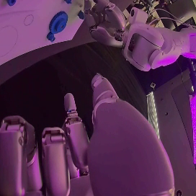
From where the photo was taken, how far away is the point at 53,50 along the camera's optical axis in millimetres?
385

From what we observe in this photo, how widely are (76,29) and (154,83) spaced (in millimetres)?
2636

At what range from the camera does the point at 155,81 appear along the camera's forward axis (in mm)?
2420

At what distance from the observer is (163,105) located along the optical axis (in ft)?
6.38

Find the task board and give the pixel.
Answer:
(4, 25)

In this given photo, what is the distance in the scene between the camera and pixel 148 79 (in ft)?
8.09

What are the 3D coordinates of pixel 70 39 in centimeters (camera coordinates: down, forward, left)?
(-23.8, 45.5, 13.2)

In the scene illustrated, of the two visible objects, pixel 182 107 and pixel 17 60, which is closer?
pixel 17 60

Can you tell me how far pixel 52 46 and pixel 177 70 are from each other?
3.03 meters

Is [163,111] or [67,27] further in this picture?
[163,111]

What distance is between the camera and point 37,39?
0.23 meters

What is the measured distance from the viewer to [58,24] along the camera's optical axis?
0.24 meters

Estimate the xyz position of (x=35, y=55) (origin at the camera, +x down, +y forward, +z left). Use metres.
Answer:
(-0.130, 0.302, 0.222)

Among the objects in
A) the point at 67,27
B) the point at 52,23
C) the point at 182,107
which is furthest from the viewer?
the point at 182,107

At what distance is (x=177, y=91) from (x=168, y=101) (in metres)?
0.33

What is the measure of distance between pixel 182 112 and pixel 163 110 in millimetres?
456

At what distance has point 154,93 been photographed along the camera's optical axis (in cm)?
244.3

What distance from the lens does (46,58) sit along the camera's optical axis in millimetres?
383
